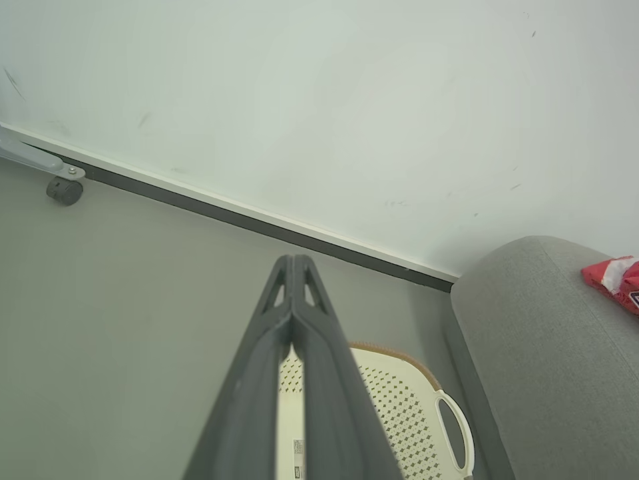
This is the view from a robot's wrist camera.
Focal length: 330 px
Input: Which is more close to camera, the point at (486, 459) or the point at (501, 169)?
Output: Looks like the point at (486, 459).
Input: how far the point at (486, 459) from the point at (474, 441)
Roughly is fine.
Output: Somewhere around 4 centimeters.
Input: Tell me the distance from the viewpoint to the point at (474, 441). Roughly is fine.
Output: 61 centimeters from the camera.
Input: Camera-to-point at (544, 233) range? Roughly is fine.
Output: That's 82 centimeters.
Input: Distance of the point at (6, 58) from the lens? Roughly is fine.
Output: 53 centimeters, roughly.
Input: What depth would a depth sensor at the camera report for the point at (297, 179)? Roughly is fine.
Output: The depth is 71 centimeters.
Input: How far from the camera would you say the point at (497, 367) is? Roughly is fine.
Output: 59 centimeters from the camera.
